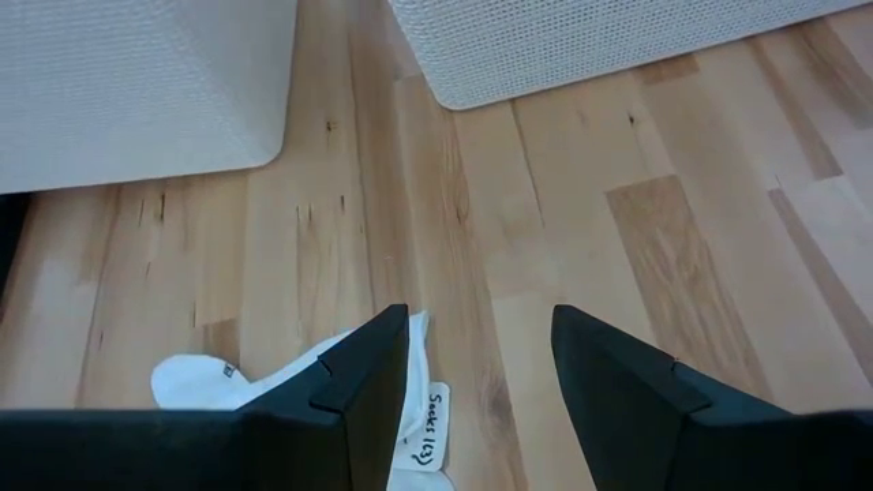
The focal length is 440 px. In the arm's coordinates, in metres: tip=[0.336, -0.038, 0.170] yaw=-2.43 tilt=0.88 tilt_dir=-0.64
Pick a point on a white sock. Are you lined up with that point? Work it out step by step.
White sock: pixel (198, 382)
Where the gripper would land, going straight down: (533, 420)
Gap right in the image ≈ -0.216 m
Gap up in the image ≈ 0.029 m
Image right, in the arm's axes = (cos(yaw), sin(yaw)) = (cos(-2.43), sin(-2.43)) = (-0.757, -0.653)
Image up, in the arm's axes = (-sin(yaw), cos(yaw)) = (0.653, -0.757)
Move = gap right × image right + gap up × image up = -0.216 × (-0.757, -0.653) + 0.029 × (0.653, -0.757) = (0.182, 0.119) m
Target = tip + move = (0.336, -0.038) + (0.182, 0.119) = (0.518, 0.081) m
Length of the move = √(0.182² + 0.119²) = 0.217 m
Lined up (within 0.02 m)? 0.217 ≥ 0.02, so no
